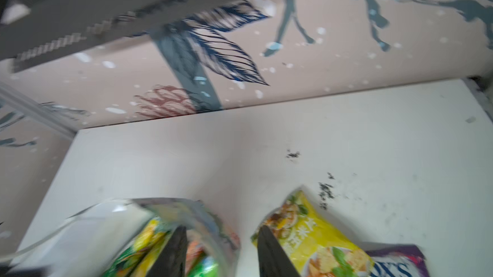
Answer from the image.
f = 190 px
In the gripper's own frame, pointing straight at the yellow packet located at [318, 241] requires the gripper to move down.
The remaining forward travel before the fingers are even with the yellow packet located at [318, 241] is 12.4 centimetres.
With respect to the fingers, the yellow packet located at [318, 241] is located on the right.
